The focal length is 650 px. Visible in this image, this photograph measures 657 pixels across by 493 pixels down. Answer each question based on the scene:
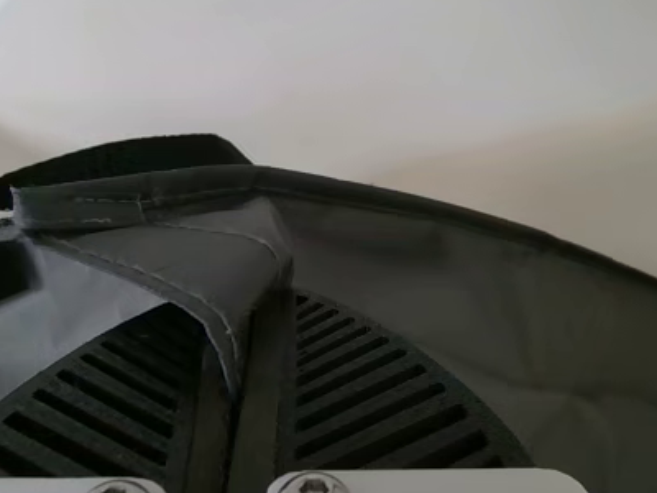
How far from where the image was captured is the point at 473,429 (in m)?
0.082

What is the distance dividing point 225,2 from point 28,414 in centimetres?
53.0

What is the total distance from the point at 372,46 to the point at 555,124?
17.7 centimetres

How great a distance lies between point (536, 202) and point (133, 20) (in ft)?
1.332

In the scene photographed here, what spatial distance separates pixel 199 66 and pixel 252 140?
0.122 m

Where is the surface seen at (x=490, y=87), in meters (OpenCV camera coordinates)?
(0.138, -0.135, 0.562)

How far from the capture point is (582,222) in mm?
525

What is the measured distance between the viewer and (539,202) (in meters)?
0.562

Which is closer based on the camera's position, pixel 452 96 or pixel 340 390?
pixel 340 390

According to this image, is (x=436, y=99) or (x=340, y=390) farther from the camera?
(x=436, y=99)

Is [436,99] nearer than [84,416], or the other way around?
[84,416]

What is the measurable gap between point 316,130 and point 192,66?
14.3cm

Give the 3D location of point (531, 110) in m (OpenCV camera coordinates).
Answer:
(0.177, -0.118, 0.574)

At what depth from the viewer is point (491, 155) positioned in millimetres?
630

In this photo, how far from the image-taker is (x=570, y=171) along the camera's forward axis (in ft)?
1.825

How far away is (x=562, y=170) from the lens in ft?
1.846

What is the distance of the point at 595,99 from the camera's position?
54.2cm

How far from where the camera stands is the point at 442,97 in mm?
590

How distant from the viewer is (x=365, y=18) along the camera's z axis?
53.0 centimetres

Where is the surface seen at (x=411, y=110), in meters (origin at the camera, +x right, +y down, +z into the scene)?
(0.078, -0.128, 0.617)

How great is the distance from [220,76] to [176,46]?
0.169 ft
